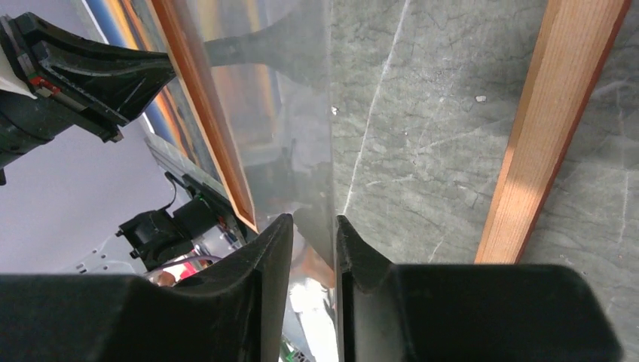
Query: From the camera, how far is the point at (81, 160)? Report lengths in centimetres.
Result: 67.8 centimetres
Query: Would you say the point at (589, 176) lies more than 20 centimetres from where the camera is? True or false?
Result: false
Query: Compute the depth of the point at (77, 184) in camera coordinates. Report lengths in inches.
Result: 27.1 inches
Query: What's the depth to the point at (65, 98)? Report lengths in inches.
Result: 10.4 inches
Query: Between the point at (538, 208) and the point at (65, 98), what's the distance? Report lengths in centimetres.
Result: 33.7 centimetres
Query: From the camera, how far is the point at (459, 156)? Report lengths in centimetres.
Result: 16.7 centimetres
